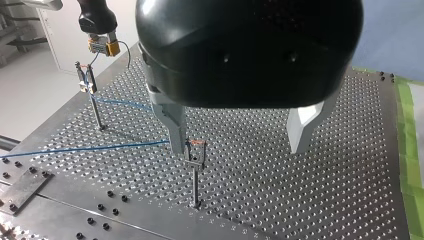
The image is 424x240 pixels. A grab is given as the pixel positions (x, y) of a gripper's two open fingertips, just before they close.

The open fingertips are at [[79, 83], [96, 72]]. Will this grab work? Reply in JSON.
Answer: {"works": true}

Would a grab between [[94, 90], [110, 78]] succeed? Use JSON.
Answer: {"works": false, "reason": "misses"}

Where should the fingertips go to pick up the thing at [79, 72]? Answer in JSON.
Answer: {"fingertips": [[74, 84], [96, 70]]}

